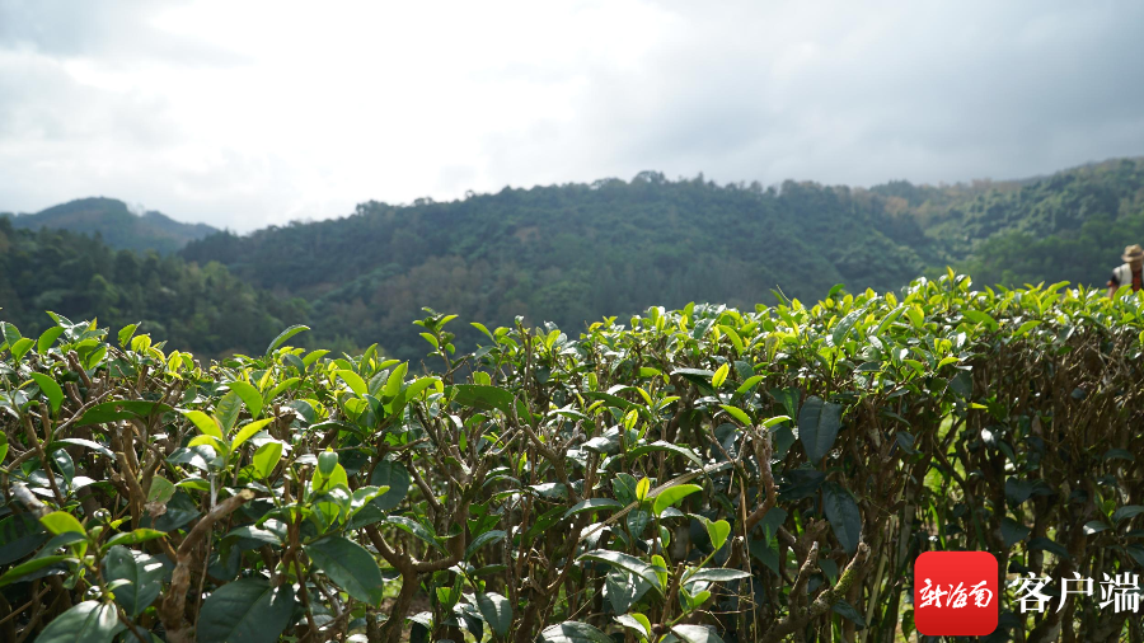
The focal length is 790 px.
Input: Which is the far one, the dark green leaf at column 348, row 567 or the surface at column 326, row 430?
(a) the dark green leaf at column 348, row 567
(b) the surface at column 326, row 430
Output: b
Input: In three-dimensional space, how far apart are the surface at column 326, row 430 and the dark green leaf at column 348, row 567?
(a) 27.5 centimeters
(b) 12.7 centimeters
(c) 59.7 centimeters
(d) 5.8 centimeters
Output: a
